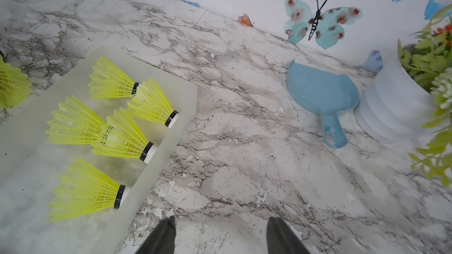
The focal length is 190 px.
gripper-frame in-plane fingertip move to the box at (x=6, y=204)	24.8 cm left and 8.8 cm down.
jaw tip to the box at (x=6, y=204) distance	27.9 cm.
